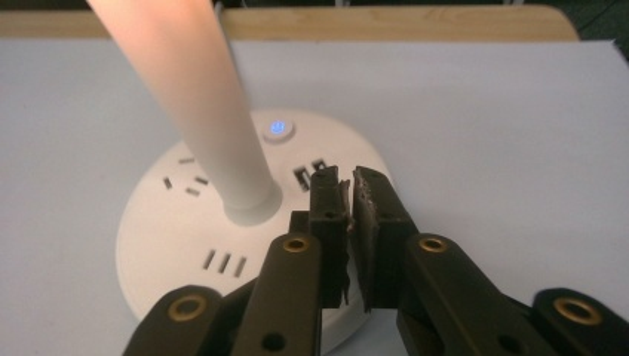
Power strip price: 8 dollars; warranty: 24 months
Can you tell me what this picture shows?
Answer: A black gripper reaches over a white device with slots in its round base, a glowing blue button and an upright column, standing on a pale surface.
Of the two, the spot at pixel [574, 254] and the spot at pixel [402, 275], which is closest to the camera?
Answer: spot at pixel [402, 275]
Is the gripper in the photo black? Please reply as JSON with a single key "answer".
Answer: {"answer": "yes"}
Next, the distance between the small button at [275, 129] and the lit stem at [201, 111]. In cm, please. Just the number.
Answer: 7
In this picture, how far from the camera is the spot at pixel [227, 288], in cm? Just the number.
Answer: 11
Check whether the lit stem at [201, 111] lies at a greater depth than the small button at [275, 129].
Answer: no
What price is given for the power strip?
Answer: The power strip is priced at 8 dollars.
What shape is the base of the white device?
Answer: The base is round, like a disc.
